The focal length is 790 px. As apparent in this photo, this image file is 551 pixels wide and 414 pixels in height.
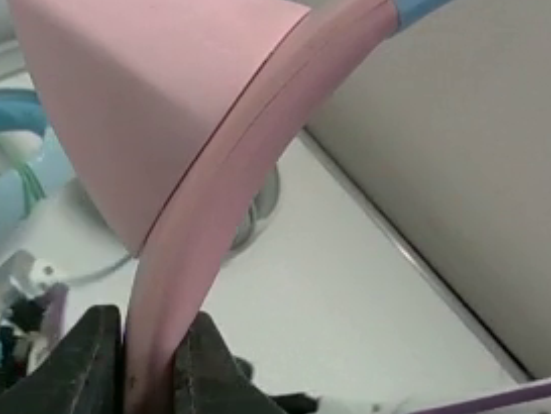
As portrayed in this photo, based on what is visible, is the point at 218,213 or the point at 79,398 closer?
the point at 79,398

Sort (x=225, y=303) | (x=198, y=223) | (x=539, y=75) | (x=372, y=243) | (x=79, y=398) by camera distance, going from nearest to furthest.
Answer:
(x=79, y=398)
(x=198, y=223)
(x=225, y=303)
(x=539, y=75)
(x=372, y=243)

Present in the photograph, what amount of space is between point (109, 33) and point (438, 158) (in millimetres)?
863

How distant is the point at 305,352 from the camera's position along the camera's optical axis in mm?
805

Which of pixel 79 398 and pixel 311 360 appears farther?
pixel 311 360

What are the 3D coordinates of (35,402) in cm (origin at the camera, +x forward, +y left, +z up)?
(9.2, 2.9, -2.4)

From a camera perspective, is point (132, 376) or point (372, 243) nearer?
point (132, 376)

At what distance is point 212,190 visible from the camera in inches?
4.72

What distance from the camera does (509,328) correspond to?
39.30 inches

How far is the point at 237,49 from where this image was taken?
12.4 cm

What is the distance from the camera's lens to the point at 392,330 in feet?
2.87

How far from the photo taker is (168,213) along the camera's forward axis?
4.82 inches

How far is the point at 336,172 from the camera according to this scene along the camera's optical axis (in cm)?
98.5

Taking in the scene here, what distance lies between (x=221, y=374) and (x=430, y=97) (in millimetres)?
864

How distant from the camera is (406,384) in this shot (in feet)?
2.76

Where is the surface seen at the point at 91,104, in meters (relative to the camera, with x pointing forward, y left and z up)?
(0.130, 0.031, 0.017)

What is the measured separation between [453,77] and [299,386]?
385mm

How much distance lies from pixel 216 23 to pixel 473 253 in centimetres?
89.7

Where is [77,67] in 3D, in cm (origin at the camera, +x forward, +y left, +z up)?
(13.1, 3.3, 2.3)

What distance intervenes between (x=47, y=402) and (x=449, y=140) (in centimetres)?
88.8

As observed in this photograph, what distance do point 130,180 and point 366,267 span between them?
0.79m

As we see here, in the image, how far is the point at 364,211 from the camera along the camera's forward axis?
3.157ft

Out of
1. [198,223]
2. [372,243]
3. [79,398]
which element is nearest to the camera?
[79,398]
